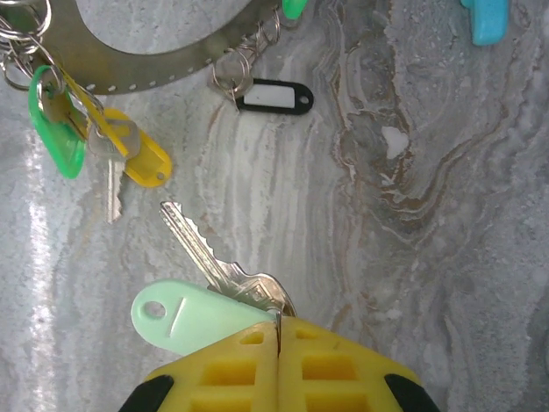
Prompt: From the camera, how far is the black-and-white tag near column 274, row 97? No need to be exact.
Response: approx. 21 cm

Prompt: From the camera, how far is the pale teal-green tag near column 190, row 317? No need to be exact.
Response: approx. 9 cm

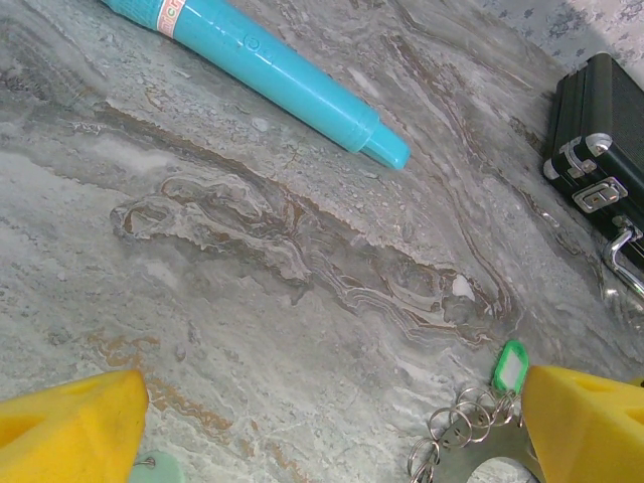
Prompt: From the camera, how far is the pale teal-green key near column 156, row 469? No need to be exact.
Response: approx. 16 cm

Prompt: From the camera, how far is the spot at column 205, row 316? No need to be exact.
Response: approx. 19 cm

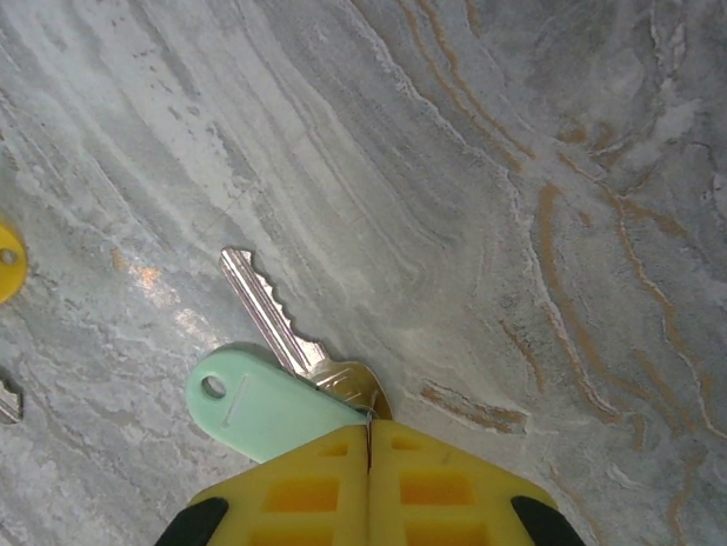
Prompt: From the camera, how far is the spot at column 365, row 357? No need to be exact.
Response: approx. 10 cm

Prompt: From the camera, how far is the marble table near column 515, row 167? No need to be exact.
Response: approx. 9 cm

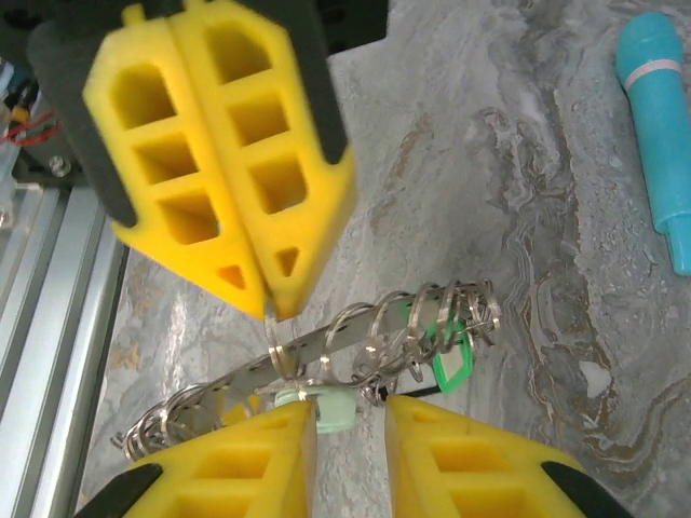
Prompt: From the camera, how far is the spot at column 384, row 53? No need to be exact.
Response: approx. 38 cm

Prompt: From the camera, how far is the spot at column 262, row 296? No need to be exact.
Response: approx. 9 cm

